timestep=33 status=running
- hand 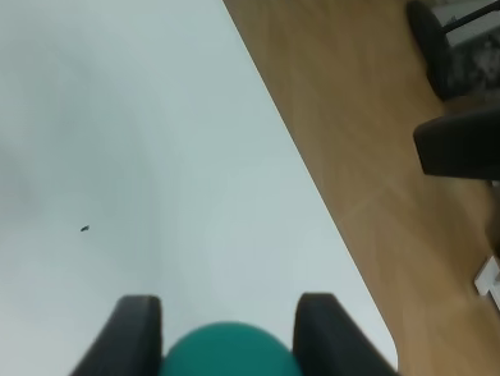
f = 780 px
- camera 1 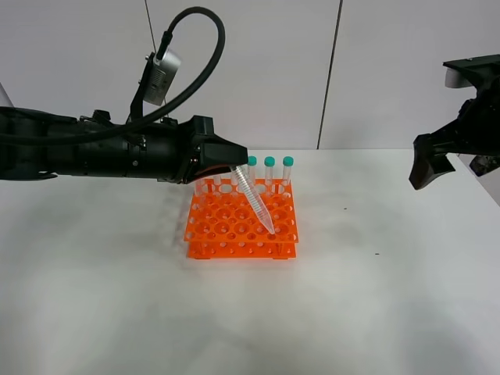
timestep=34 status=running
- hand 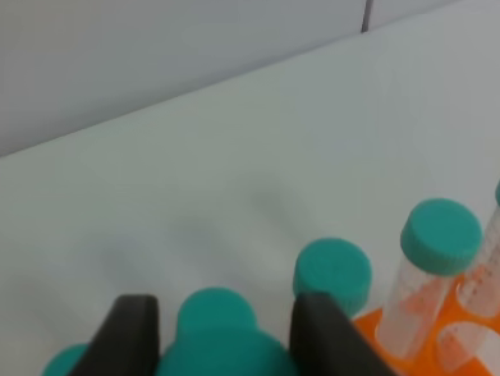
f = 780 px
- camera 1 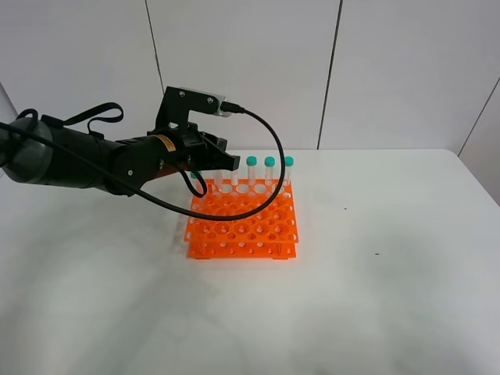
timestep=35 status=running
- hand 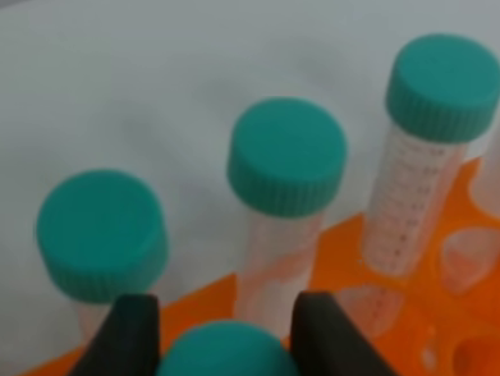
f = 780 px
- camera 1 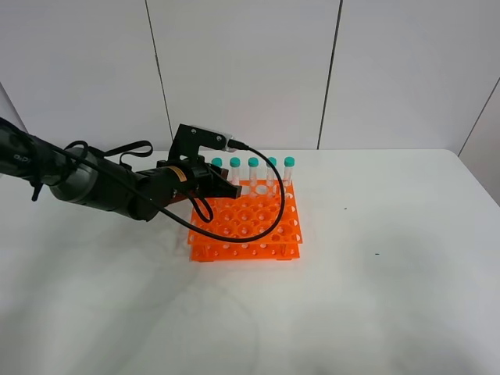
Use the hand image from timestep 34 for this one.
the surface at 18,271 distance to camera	14.2 inches
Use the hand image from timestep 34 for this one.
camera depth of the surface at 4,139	15.9 inches
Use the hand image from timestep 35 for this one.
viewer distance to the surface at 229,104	12.5 inches
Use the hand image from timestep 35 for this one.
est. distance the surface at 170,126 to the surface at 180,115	0.3 inches
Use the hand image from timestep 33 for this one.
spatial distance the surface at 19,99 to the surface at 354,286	14.5 inches
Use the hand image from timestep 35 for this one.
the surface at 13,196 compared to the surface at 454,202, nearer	the surface at 454,202
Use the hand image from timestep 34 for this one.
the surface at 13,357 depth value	13.1 inches
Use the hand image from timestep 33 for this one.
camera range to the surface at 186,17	26.0 inches
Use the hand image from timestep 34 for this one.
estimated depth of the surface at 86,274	14.2 inches
